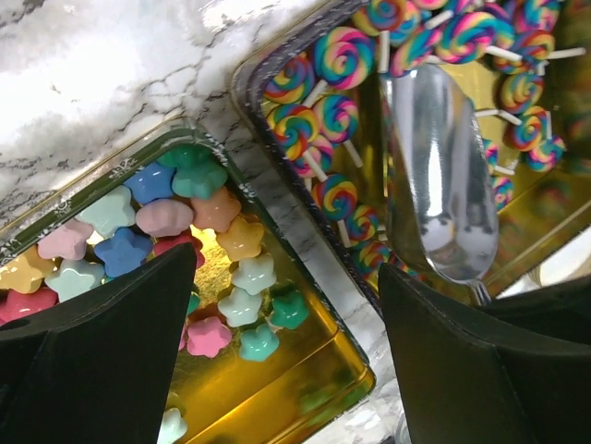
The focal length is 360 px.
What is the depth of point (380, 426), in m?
0.31
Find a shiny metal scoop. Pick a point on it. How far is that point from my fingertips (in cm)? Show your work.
Where the fingertips would meet: at (282, 272), depth ≈ 14.9 cm
Shiny metal scoop: at (441, 227), depth ≈ 16.0 cm
Forward = object depth − fingertip depth = 16.0 − 14.9 = 1.1 cm
Right of the fingertips ≈ 7.0 cm
Down from the fingertips ≈ -1.8 cm
Total distance = √(forward² + right² + down²) = √(1.1² + 7.0² + (-1.8)²) = 7.3 cm
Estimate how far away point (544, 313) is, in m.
0.14
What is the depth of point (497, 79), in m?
0.20
